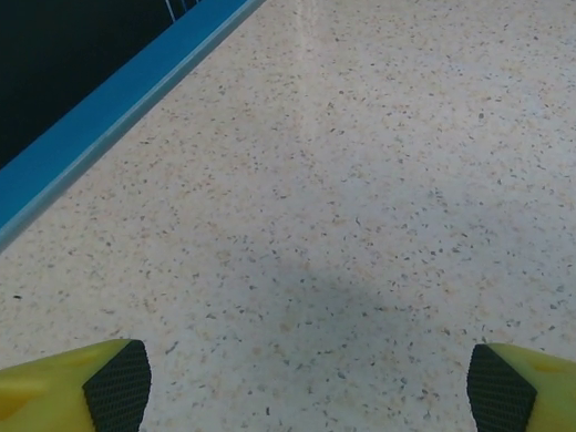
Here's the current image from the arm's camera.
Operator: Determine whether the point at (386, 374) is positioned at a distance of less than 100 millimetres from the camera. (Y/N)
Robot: N.
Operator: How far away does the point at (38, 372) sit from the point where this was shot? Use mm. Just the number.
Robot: 75
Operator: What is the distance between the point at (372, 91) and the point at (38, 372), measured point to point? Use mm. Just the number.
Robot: 287
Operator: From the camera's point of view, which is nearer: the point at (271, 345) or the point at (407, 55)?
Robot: point at (271, 345)
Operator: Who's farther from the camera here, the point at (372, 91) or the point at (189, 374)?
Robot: point at (372, 91)
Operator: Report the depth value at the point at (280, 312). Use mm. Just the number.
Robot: 225
